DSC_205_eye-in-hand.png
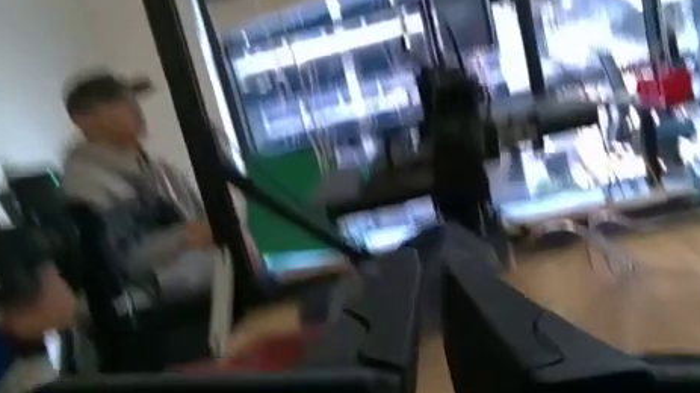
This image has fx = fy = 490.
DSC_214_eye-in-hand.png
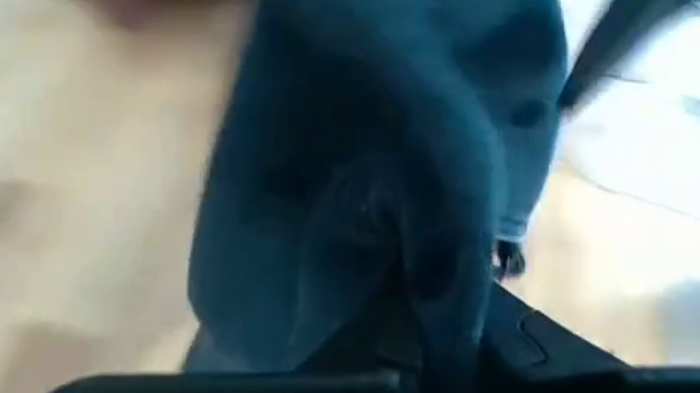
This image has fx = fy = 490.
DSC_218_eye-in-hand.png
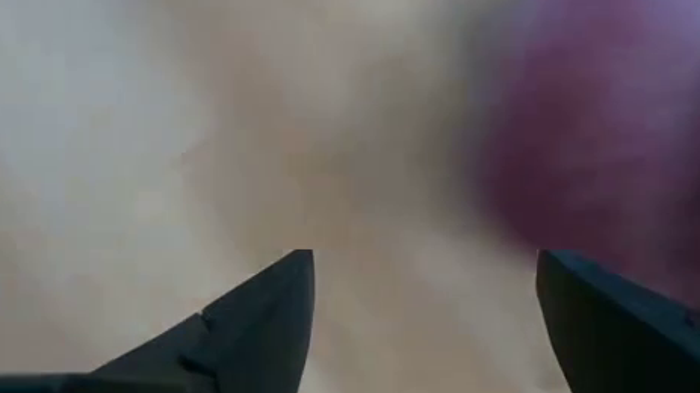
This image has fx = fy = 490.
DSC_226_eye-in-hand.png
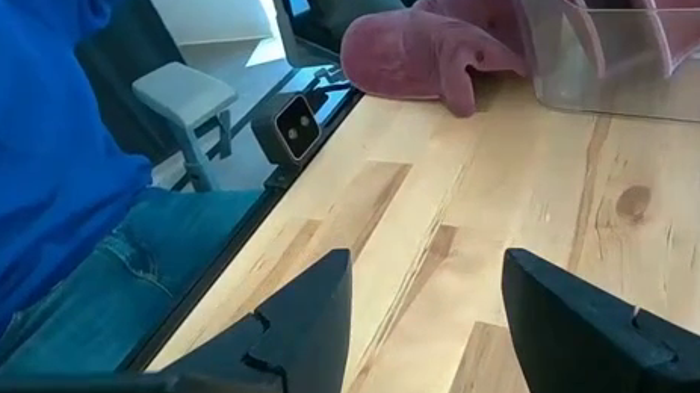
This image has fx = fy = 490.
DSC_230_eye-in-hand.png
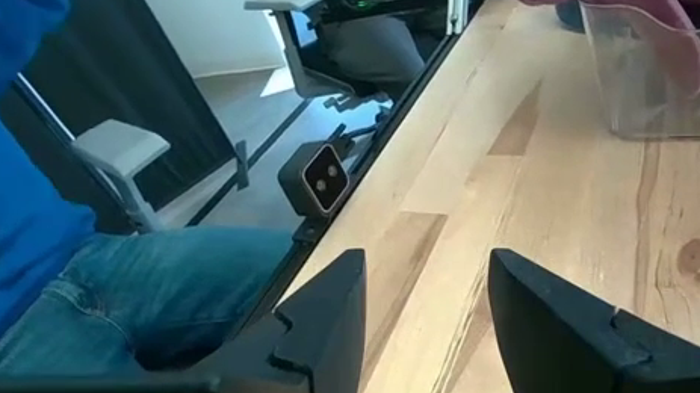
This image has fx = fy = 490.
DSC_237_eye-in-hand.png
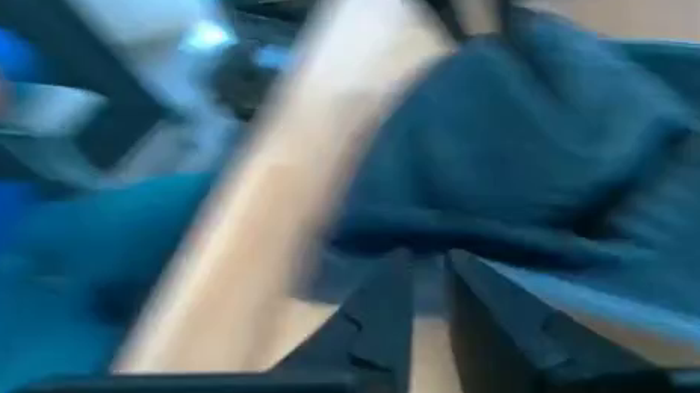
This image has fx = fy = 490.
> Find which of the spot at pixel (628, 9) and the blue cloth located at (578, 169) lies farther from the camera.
spot at pixel (628, 9)
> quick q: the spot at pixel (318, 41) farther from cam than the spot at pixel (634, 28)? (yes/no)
yes
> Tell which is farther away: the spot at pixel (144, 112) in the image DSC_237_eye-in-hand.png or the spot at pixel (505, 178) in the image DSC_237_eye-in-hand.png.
spot at pixel (144, 112) in the image DSC_237_eye-in-hand.png
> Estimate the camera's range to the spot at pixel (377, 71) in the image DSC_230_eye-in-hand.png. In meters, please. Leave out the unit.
1.42
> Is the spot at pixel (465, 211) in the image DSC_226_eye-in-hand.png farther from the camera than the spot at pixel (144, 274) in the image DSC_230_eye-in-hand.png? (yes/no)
no
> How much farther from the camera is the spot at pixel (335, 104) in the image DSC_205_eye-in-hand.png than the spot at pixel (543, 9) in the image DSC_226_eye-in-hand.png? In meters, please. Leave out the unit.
3.00
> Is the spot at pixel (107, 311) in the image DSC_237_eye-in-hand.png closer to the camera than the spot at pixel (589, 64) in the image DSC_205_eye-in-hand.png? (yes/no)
yes
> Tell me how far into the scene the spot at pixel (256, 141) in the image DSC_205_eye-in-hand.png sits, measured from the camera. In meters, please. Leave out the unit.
3.49
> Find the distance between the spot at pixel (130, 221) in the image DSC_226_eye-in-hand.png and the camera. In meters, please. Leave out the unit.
0.73
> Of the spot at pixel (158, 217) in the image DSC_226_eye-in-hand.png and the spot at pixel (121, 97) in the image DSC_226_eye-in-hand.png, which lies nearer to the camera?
spot at pixel (158, 217) in the image DSC_226_eye-in-hand.png
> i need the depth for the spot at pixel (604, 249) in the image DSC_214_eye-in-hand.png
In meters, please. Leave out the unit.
0.35
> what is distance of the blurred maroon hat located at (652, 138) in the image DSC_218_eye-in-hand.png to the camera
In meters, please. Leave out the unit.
0.16
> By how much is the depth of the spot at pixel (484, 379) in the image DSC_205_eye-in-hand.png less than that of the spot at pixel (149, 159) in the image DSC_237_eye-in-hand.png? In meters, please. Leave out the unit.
2.15
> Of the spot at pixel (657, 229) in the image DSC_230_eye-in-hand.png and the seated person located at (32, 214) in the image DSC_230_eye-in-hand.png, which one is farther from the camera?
seated person located at (32, 214) in the image DSC_230_eye-in-hand.png
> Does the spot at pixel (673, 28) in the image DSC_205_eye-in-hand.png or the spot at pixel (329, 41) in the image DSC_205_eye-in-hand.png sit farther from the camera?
spot at pixel (329, 41) in the image DSC_205_eye-in-hand.png
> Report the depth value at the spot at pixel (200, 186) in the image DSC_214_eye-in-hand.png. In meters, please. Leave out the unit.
0.29
